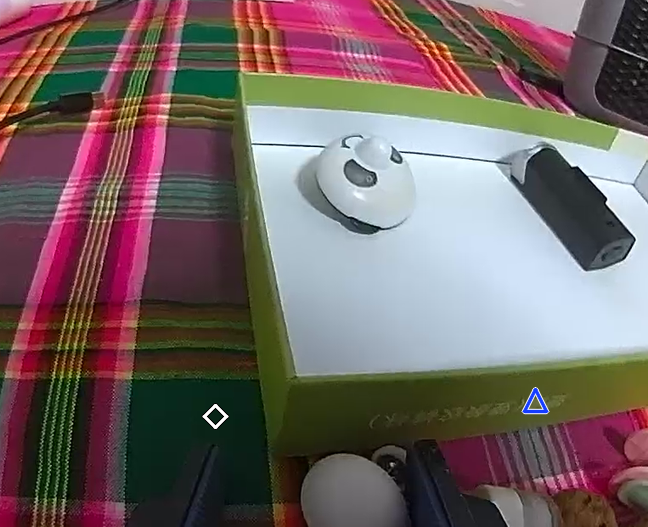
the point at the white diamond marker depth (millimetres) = 132
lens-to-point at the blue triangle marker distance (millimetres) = 130
